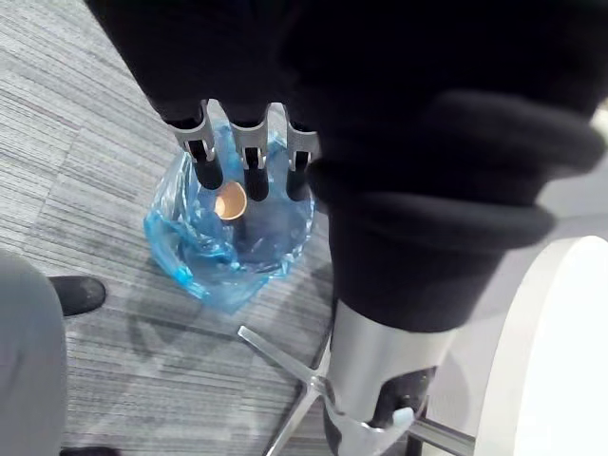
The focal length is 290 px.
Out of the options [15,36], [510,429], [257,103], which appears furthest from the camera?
[15,36]

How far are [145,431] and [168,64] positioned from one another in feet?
2.253

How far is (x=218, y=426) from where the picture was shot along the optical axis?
2.014 ft

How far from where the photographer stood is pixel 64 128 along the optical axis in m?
0.507

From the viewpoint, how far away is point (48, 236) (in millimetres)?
489

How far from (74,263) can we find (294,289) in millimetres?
444

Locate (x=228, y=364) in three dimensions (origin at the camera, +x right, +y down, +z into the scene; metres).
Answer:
(-0.181, 0.279, 0.635)

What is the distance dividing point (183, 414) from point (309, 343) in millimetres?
311

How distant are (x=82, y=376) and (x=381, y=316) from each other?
0.635 meters

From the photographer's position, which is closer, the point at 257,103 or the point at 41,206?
the point at 257,103

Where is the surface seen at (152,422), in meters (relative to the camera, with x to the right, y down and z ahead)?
(-0.302, 0.353, 0.552)

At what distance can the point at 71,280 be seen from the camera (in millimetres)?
484

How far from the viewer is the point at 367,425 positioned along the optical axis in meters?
0.101

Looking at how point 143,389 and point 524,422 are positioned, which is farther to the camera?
point 143,389

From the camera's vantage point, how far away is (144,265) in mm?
563

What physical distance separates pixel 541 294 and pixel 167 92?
0.276 metres

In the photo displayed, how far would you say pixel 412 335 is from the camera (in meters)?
0.076

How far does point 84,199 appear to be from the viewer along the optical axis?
517 millimetres

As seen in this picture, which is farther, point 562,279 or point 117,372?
point 117,372

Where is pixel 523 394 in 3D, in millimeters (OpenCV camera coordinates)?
(131, 97, 176)

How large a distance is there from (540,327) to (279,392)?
0.627 metres

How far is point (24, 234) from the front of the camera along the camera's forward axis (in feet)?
1.547

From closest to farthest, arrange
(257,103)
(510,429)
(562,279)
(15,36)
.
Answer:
(257,103) < (510,429) < (562,279) < (15,36)
